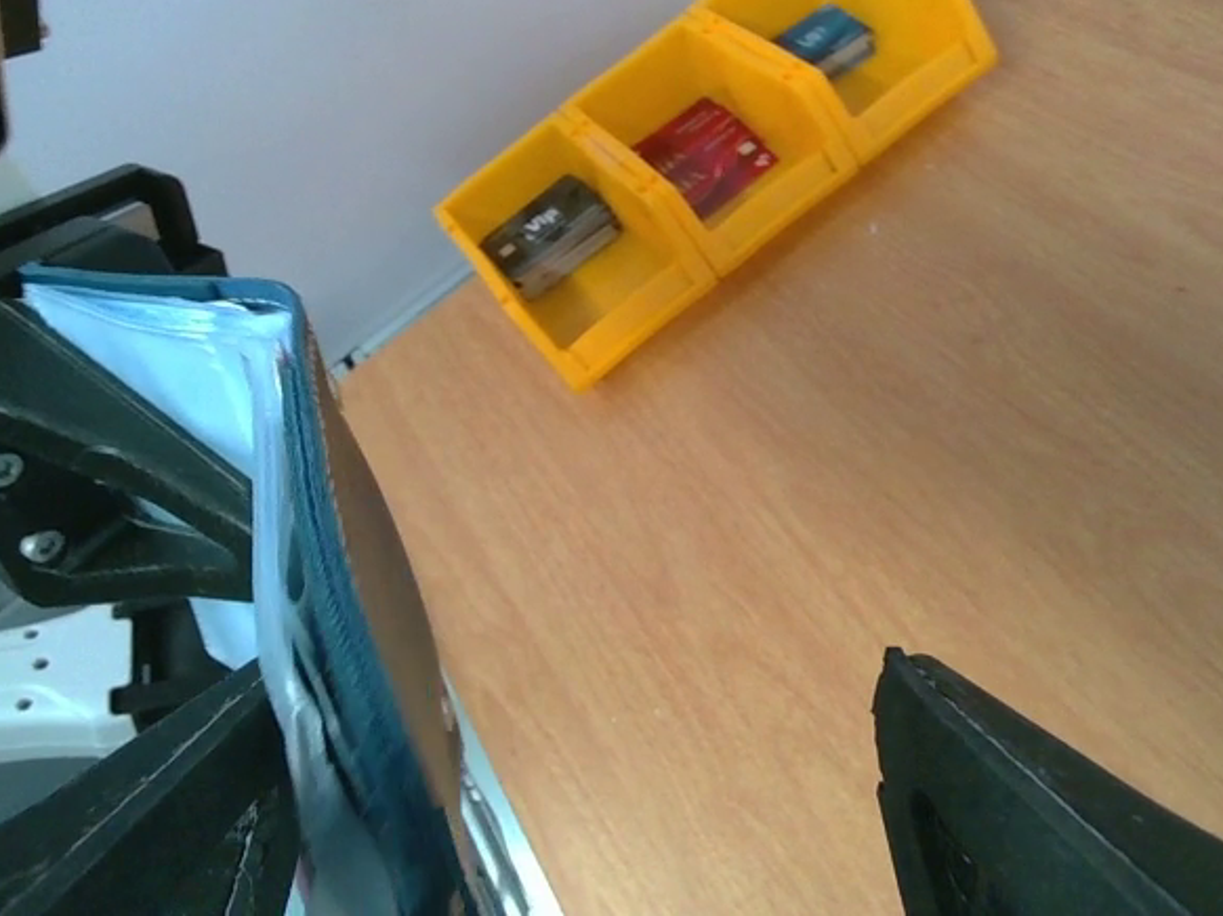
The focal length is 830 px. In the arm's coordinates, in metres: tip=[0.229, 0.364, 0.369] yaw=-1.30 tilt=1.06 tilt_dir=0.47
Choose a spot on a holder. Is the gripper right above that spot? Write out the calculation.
Holder: at (322, 601)
Spot straight below the gripper: (857, 877)
Error right in the image ≈ -0.018 m
Error up in the image ≈ 0.004 m
Image right, in the arm's axes = (cos(yaw), sin(yaw)) = (cos(-1.30), sin(-1.30)) = (0.267, -0.964)
Image up, in the arm's axes = (-sin(yaw), cos(yaw)) = (0.964, 0.267)
Move = error right · image right + error up · image up = -0.018 · (0.267, -0.964) + 0.004 · (0.964, 0.267) = (-0.001, 0.018) m
New position = tip + move = (0.229, 0.364) + (-0.001, 0.018) = (0.228, 0.382) m
Distance to move = √((-0.001)² + 0.018²) = 0.018 m
Lined up (within 0.02 m)? 0.018 < 0.02, so yes
